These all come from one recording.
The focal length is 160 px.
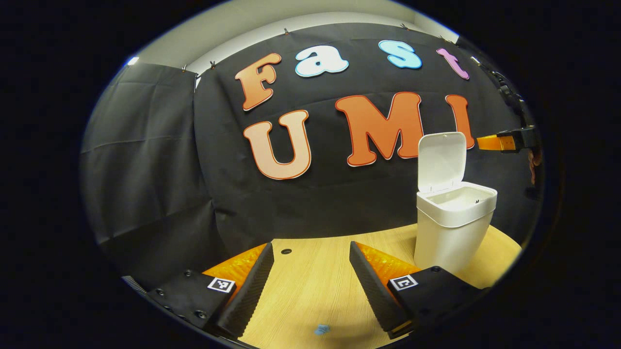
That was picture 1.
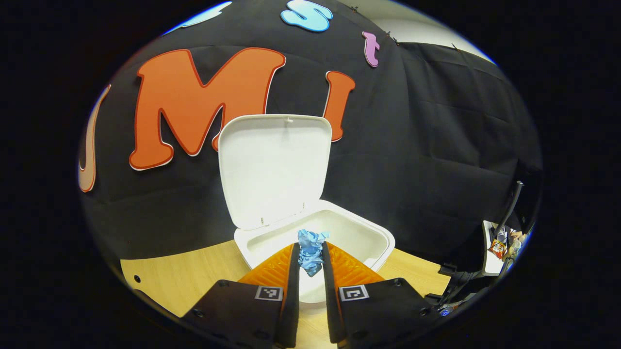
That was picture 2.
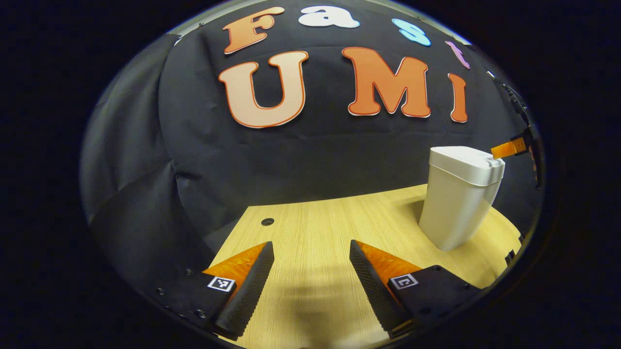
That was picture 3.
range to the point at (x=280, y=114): 36.5cm
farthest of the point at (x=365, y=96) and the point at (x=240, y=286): The point at (x=365, y=96)
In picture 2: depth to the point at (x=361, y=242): 26.9cm
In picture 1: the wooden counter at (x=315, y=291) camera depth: 38.7cm
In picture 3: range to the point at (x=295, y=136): 39.9cm
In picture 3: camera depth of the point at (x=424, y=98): 31.7cm
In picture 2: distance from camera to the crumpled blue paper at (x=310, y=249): 12.8cm
